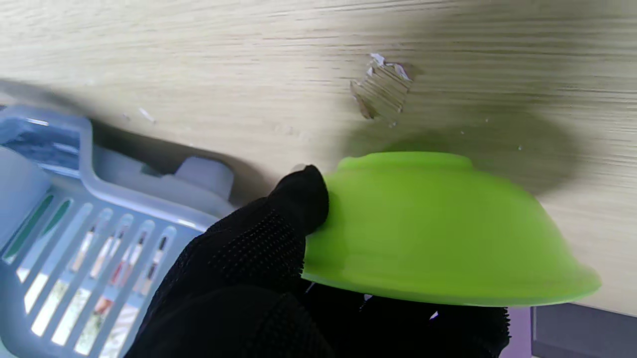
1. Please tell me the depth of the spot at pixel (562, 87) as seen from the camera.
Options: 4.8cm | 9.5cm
9.5cm
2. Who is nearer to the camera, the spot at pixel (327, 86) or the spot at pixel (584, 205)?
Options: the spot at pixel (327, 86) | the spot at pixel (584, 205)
the spot at pixel (327, 86)
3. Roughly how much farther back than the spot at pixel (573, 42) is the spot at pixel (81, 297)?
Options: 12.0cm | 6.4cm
12.0cm
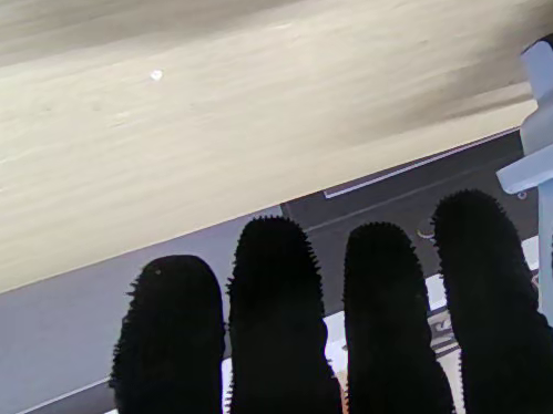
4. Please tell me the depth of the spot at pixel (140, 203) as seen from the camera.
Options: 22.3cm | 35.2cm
35.2cm
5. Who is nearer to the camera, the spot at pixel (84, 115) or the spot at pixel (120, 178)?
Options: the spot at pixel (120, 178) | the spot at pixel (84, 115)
the spot at pixel (84, 115)
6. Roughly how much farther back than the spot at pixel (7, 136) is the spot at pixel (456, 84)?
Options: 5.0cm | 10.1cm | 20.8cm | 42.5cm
10.1cm
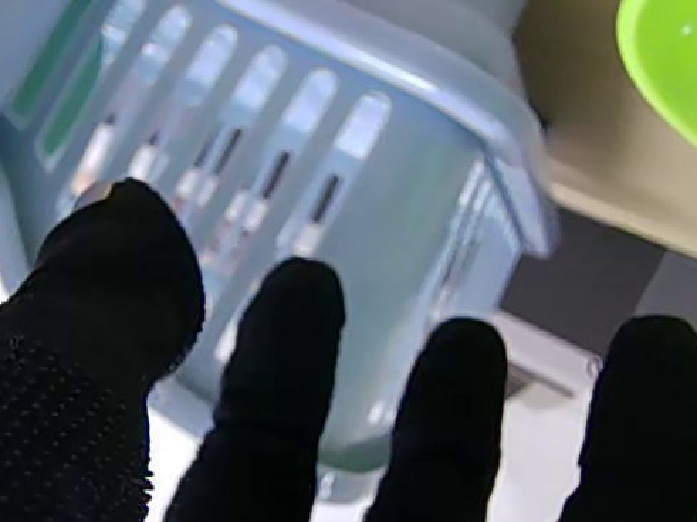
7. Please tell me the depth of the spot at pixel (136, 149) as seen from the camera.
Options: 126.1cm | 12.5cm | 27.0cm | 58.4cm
27.0cm
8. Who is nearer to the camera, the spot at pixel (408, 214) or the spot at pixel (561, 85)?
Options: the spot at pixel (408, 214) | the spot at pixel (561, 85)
the spot at pixel (408, 214)
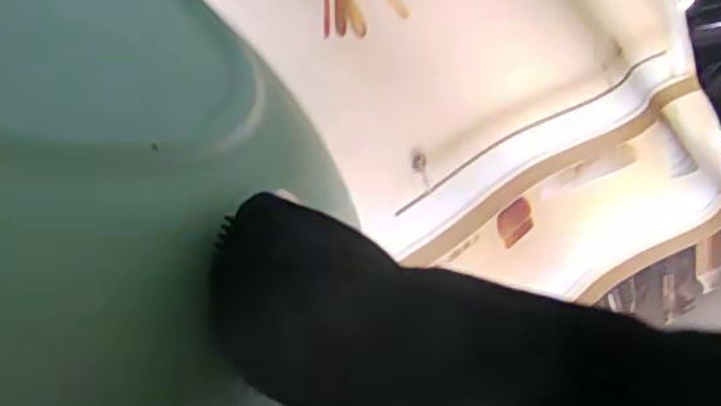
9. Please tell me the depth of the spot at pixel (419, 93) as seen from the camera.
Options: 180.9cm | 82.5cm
82.5cm
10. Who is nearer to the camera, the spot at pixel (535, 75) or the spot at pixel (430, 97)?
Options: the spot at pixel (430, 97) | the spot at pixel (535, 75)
the spot at pixel (430, 97)
